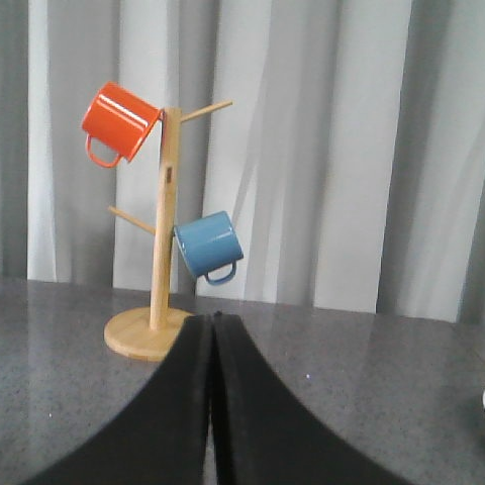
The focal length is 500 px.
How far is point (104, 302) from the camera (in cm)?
72.7
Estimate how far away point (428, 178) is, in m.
0.707
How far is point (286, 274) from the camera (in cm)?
77.7
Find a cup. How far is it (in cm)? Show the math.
Position in the image: (208, 243)
Endpoints: (185, 260), (236, 240)
Span in pixels = √((236 - 185)² + (260 - 240)²) = 55 px
Actual span ≈ 6.7 cm
Distance = focal length · actual span / span in pixels = 500 · 6.7 / 55 = 60.9 cm
